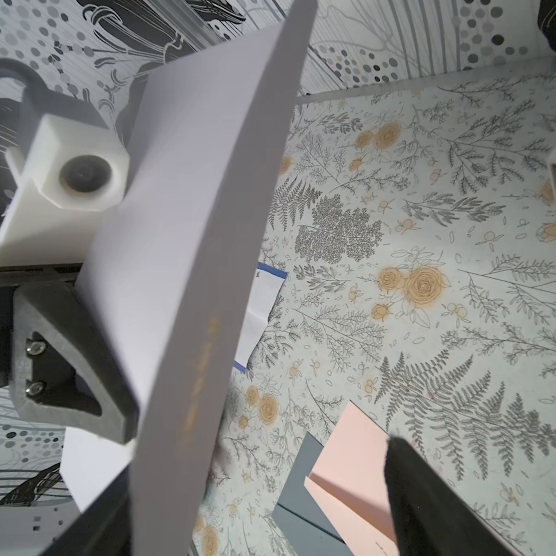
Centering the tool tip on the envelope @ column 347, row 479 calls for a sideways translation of 7.6 cm right.
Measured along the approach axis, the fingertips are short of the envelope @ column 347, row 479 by 15.2 cm.
